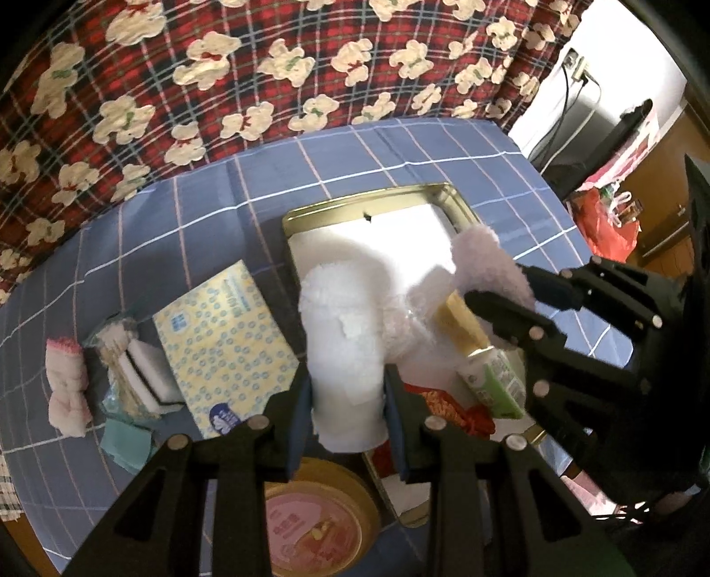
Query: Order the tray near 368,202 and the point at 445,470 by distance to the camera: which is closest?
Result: the point at 445,470
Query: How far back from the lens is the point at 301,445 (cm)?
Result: 8.3 cm
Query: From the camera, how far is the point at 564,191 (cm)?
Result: 62.7 cm
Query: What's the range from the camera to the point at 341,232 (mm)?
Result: 275 mm
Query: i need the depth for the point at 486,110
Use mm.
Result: 417 mm
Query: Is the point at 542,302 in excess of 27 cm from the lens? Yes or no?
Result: no
